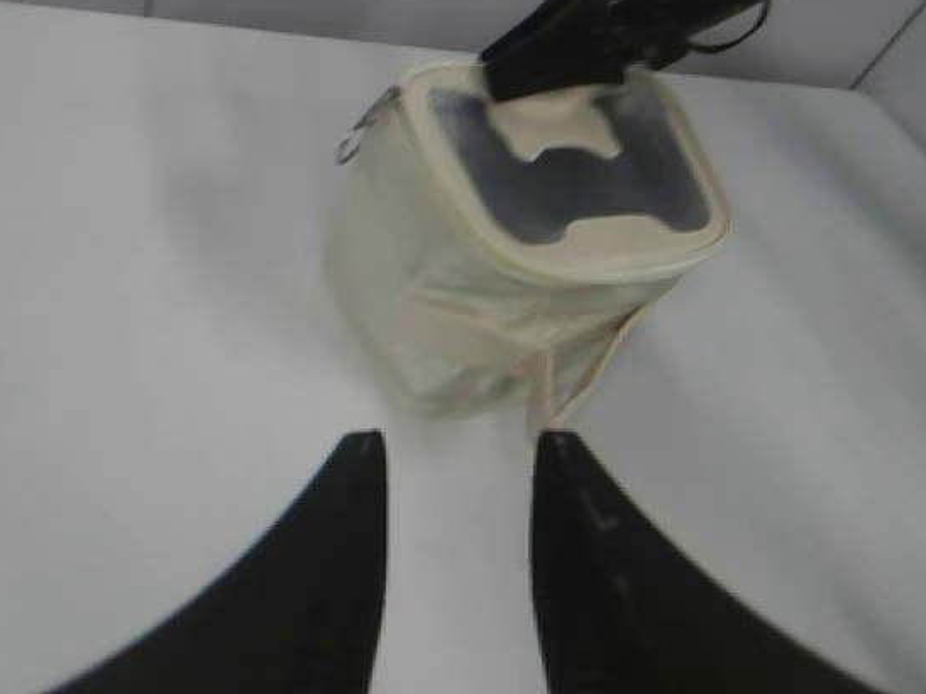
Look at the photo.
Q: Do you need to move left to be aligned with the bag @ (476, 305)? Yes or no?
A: No
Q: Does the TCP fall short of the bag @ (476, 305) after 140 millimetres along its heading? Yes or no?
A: Yes
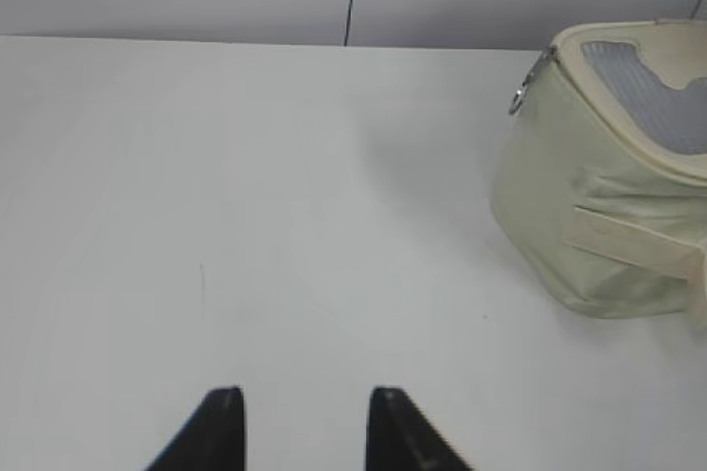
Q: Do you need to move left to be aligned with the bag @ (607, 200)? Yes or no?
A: No
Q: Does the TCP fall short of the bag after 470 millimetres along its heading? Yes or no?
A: No
